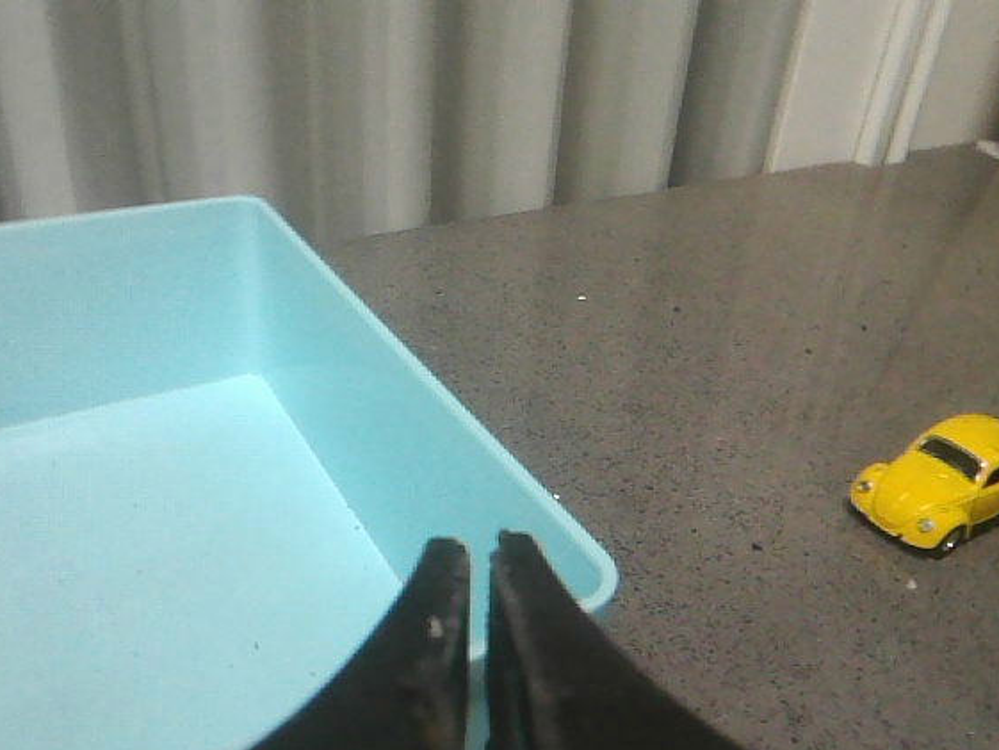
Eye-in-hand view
Q: How far is it, along the gripper's heading, from the fingertips to the yellow beetle? Roughly is fine.
A: To be level with the yellow beetle, the gripper must still advance 0.26 m.
Q: gripper has to go left to reach the yellow beetle?
A: No.
